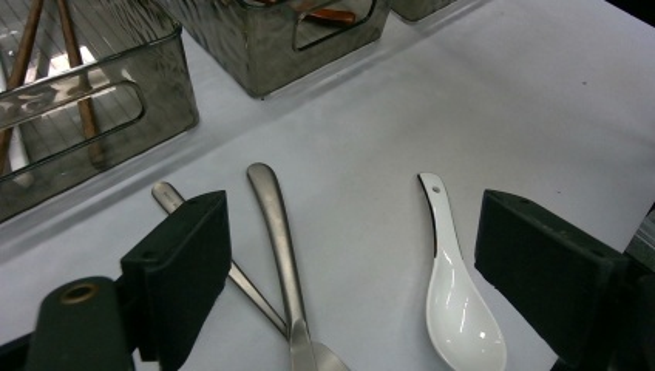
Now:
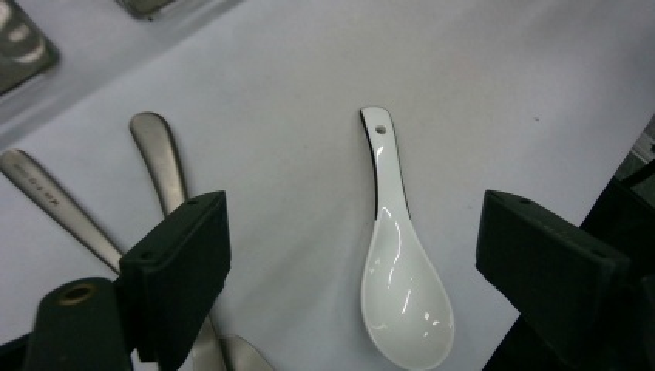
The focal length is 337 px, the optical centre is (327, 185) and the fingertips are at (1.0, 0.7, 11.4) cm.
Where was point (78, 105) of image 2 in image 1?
[208, 155]
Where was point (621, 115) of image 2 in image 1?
[627, 199]
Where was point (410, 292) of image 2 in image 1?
[465, 316]
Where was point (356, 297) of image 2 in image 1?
[420, 319]
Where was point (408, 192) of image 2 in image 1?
[460, 238]
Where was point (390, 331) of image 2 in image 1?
[453, 346]
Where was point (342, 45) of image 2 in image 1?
[402, 127]
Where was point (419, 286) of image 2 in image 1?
[472, 312]
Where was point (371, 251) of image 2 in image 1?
[432, 282]
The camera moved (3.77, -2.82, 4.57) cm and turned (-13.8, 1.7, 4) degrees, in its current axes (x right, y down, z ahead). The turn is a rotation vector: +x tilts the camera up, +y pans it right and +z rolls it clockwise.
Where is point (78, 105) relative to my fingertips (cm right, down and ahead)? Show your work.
In image 1: (208, 155)
Lens distortion: small
Corrected for the turn = (208, 155) rotated by (13.8, -1.7, -4) degrees = (185, 78)
Disparity in x = 185 − 78 = 107 px
Pixels from centre = 185 − 327 = -142 px
Depth = (focal length × move right − pixels from centre × move ahead) ÷ disparity = (337 × 3.77 − (-142) × 4.57) ÷ 107 = (1270.49 − (-648.94)) ÷ 107 = 1919.43 ÷ 107 = 17.9 cm
Right of the camera ≈ -13.4 cm
Down from the camera ≈ -4.3 cm
Offset = (right, down, depth) − fingertips = (-13.4, -4.3, 17.9) − (1.0, 0.7, 11.4) = (-14.4, -5.0, 6.5) cm
If I closed now, would that point be between the fingertips? no
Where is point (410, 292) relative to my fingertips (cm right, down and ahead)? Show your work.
In image 1: (465, 316)
Lens distortion: small
Corrected for the turn = (465, 316) rotated by (13.8, -1.7, -4) degrees = (451, 219)
Disparity in y = 219 − 292 = -73 px
Pixels from centre = 219 − 185 = 34 px
Depth = (focal length × move down − pixels from centre × move ahead) ÷ disparity = (337 × (-2.82) − 34 × 4.57) ÷ (-73) = (-950.34 − 155.38) ÷ (-73) = -1105.72 ÷ (-73) = 15.1 cm
Right of the camera = (x − centre x) × depth ÷ focal length = (410 − 327) × 15.1 ÷ 337 = 3.7 cm
Down from the camera = (y − centre y) × depth ÷ focal length = (292 − 185) × 15.1 ÷ 337 = 4.8 cm
Offset = (right, down, depth) − fingertips = (3.7, 4.8, 15.1) − (1.0, 0.7, 11.4) = (2.7, 4.1, 3.7) cm
If I closed now, would that point be between the fingertips? no
